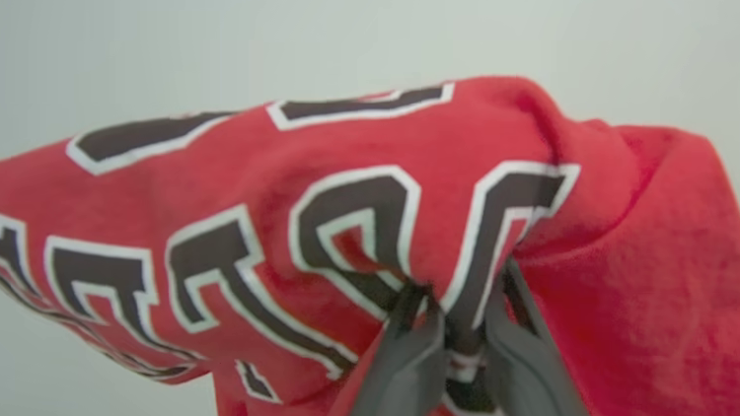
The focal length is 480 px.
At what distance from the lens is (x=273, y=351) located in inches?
4.35

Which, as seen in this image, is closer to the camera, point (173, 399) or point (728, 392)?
point (728, 392)

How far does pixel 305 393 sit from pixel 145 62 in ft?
1.496

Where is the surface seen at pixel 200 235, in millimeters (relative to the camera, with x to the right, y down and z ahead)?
(-32, 5, 100)

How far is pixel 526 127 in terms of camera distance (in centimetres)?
9.3

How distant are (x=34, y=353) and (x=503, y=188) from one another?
573 millimetres

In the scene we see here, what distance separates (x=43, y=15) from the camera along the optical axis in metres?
0.456

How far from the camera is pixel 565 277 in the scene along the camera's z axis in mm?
98

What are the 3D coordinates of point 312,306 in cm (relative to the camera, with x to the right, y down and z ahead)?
(-1.1, 2.0, 10.0)

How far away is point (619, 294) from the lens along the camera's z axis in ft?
0.318

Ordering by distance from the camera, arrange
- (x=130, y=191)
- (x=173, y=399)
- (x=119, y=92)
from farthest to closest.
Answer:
(x=173, y=399) > (x=119, y=92) > (x=130, y=191)

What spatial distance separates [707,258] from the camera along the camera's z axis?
97 millimetres

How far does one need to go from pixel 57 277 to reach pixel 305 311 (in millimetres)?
55

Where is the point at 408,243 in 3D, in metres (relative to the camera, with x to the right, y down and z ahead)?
(0.007, 0.006, 0.085)

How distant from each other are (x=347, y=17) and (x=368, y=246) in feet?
1.656

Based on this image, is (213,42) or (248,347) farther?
(213,42)

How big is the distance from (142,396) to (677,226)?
1.968ft

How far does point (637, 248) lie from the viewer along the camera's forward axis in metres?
0.094

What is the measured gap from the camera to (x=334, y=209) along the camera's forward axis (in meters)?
0.090

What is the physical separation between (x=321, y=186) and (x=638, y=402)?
8.8cm

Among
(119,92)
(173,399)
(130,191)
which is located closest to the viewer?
(130,191)

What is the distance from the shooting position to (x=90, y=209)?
11.0 cm

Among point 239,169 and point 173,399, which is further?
point 173,399
